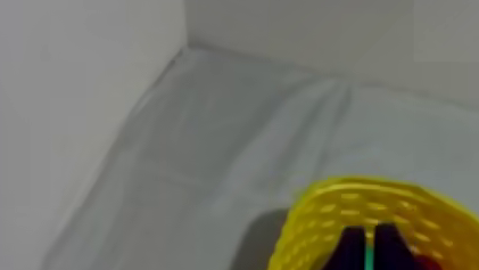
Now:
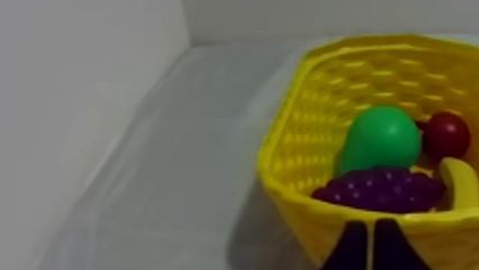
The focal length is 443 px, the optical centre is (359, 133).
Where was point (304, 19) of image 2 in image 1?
[311, 52]
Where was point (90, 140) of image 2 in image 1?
[70, 179]
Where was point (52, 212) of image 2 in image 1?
[33, 260]
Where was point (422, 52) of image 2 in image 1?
[423, 201]
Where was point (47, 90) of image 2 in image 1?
[25, 147]
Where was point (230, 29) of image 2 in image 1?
[230, 39]
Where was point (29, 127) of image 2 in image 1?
[7, 191]
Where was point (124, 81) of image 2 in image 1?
[109, 106]
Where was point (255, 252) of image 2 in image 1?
out of view
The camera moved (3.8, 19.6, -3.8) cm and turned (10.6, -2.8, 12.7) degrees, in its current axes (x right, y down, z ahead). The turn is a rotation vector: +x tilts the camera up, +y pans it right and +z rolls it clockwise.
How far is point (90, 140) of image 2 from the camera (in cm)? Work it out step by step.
In image 1: (70, 179)
Lens distortion: too large to triangulate
Estimated depth ≈ 46.3 cm
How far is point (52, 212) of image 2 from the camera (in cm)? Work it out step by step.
In image 1: (33, 260)
Lens distortion: too large to triangulate
Estimated depth ≈ 38.9 cm
